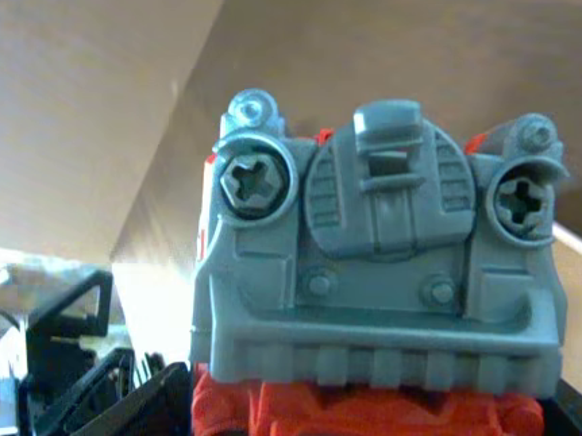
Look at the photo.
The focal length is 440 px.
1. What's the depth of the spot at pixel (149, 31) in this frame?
Roughly 85.2 cm.
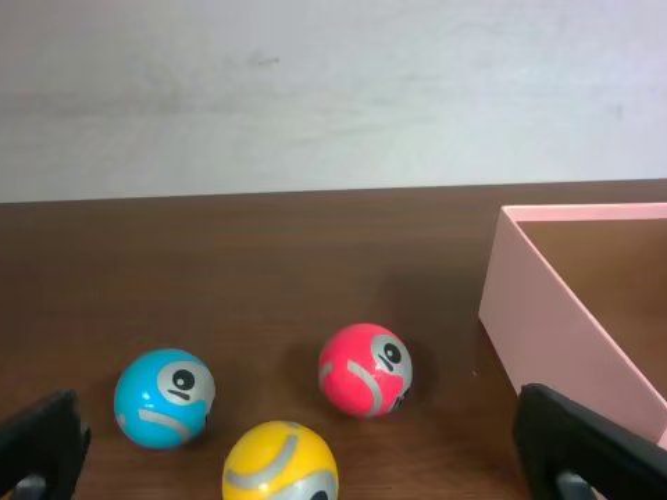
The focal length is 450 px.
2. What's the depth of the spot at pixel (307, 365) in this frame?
Roughly 34.1 cm.
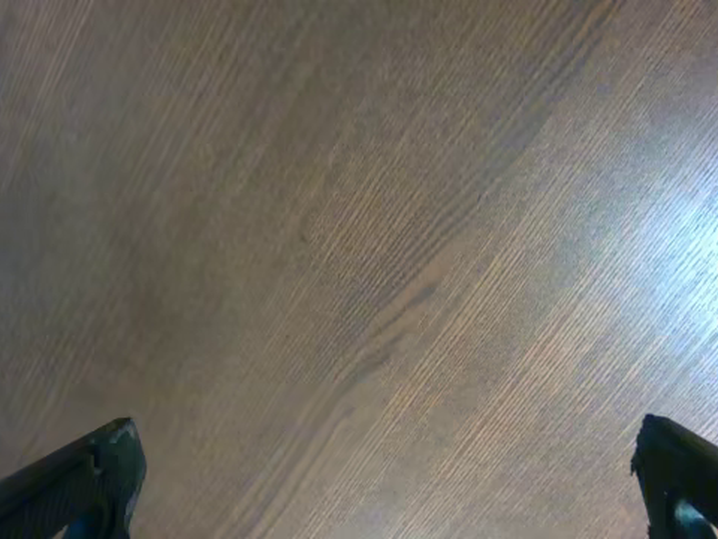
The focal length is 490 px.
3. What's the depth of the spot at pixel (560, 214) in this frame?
Roughly 27.8 cm.
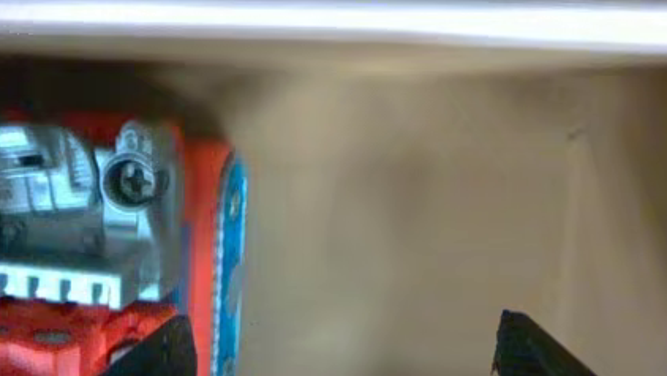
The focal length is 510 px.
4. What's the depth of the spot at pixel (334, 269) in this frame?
Roughly 18.1 cm.
